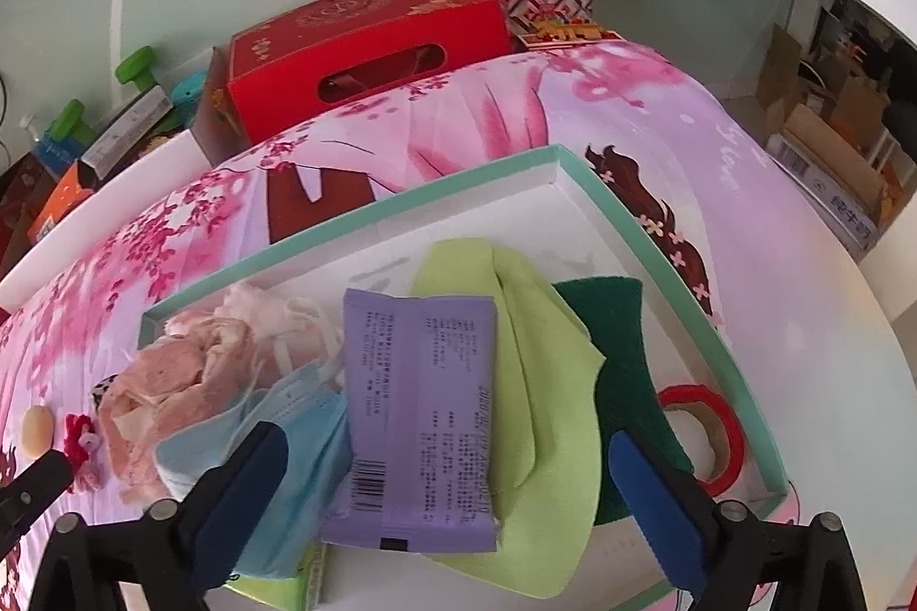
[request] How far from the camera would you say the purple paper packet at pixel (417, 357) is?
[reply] approximately 146mm
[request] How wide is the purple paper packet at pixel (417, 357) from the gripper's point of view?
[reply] approximately 50mm
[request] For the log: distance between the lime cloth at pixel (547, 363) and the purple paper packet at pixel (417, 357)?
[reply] approximately 47mm
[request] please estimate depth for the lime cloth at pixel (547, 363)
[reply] approximately 139mm
